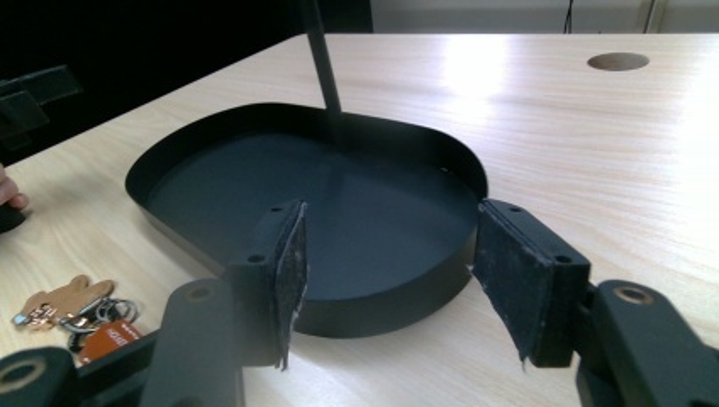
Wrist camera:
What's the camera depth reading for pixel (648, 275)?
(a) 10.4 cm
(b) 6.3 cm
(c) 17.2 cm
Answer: (c)
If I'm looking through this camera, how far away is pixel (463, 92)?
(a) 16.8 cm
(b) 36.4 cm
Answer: (b)
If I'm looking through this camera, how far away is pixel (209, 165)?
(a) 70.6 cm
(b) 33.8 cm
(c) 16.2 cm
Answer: (b)
